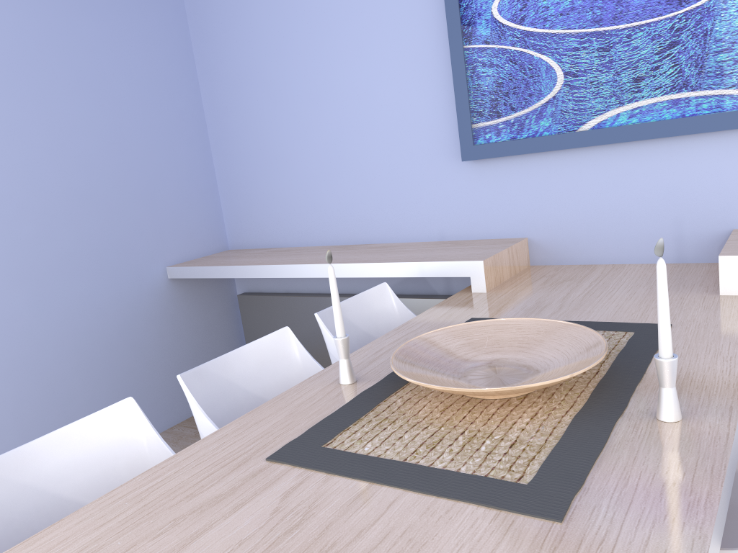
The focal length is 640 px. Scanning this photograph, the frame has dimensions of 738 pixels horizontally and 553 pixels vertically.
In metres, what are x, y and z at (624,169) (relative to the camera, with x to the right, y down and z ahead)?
(0.98, -0.41, 2.44)

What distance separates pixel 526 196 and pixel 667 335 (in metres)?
1.58

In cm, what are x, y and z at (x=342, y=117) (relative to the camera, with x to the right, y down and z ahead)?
(-13, -77, 310)

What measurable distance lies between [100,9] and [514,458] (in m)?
2.97

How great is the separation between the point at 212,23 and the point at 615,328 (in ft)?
8.87

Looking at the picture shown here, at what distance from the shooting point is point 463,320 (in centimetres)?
205

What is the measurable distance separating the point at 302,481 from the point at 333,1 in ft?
8.06

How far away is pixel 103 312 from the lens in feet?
10.1

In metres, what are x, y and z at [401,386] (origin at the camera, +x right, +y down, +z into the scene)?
(0.08, 0.27, 1.55)

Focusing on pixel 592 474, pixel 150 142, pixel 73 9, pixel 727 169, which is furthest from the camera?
pixel 150 142

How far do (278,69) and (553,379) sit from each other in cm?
249

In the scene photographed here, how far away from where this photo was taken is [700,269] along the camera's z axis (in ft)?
7.46

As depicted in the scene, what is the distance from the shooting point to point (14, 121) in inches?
108

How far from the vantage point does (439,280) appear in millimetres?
3012

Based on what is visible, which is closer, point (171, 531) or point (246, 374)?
point (171, 531)

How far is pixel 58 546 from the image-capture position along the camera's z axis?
1.07 meters

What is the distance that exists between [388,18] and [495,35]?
56 centimetres

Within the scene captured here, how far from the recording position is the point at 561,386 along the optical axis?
4.67ft

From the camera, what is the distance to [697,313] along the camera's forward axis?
1.80 meters

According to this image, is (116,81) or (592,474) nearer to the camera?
(592,474)

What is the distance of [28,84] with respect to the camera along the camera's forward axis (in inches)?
110

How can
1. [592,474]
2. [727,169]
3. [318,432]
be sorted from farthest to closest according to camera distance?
[727,169] > [318,432] > [592,474]

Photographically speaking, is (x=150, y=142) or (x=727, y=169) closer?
(x=727, y=169)
